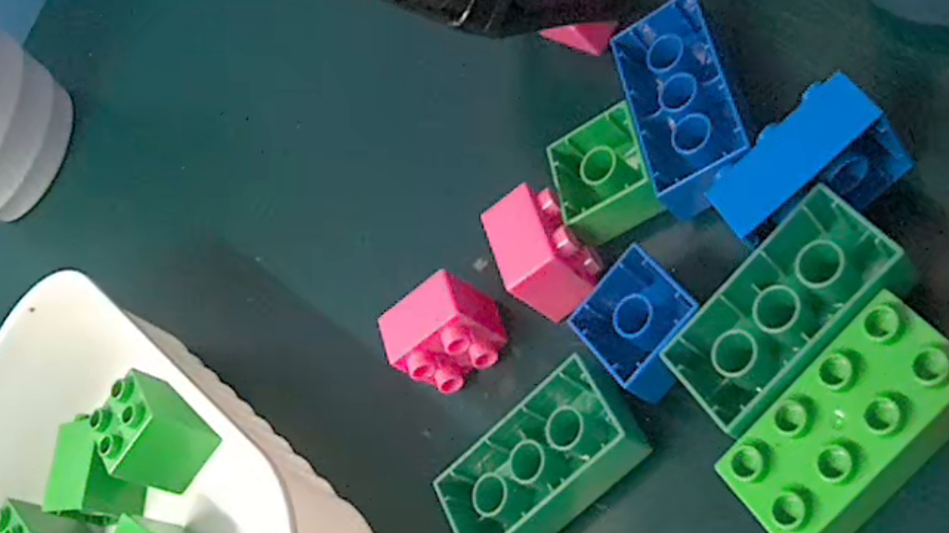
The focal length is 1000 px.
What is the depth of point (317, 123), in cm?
46.6
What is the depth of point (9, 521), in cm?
45.2
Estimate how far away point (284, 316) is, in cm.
43.9
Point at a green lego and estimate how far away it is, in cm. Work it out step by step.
Location: (560, 445)
Endpoints: (497, 424), (576, 516)
Apparent size = √((576 - 497)² + (516 - 424)²) = 121 px
Real size ≈ 3.8 cm
Distance = focal length · real size / apparent size = 1000 · 3.8 / 121 = 31.4 cm
